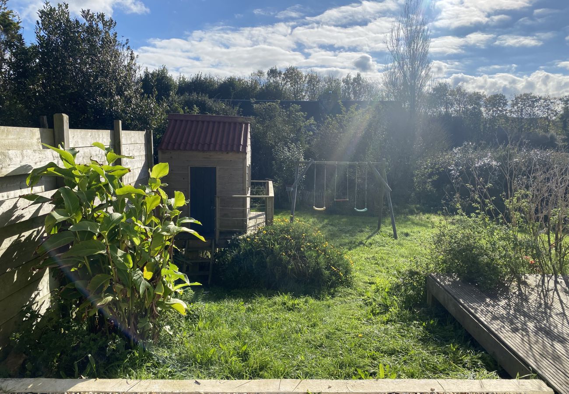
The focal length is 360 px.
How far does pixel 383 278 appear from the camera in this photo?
6.87 metres

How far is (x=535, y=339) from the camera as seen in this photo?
3.51 meters

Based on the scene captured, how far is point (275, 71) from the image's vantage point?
38656 millimetres

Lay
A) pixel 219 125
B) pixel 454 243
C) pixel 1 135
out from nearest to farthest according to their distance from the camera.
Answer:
pixel 1 135 → pixel 454 243 → pixel 219 125

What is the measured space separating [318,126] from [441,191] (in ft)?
34.3

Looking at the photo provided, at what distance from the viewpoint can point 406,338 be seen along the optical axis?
13.6 feet

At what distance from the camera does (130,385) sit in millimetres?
2783

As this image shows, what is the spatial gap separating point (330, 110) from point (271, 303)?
1010 inches

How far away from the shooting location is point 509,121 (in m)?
33.4

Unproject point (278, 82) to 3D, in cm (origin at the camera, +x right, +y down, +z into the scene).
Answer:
(-56, -1091, 3438)

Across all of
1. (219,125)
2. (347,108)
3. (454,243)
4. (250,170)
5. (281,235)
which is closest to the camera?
(454,243)

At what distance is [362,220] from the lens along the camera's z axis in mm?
13586

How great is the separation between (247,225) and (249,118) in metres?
2.73

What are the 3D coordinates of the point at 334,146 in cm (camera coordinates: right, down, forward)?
(231, -233, 1686)

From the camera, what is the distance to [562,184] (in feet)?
17.7

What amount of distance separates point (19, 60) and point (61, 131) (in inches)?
454

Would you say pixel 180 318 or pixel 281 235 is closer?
pixel 180 318

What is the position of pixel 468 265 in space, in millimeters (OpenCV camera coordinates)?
(2505, 929, 4941)

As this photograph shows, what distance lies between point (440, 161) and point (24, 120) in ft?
55.1

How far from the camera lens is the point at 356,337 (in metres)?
4.14

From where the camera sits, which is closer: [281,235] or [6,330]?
[6,330]

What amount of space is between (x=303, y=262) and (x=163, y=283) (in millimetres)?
3678

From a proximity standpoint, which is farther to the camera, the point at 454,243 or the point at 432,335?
the point at 454,243
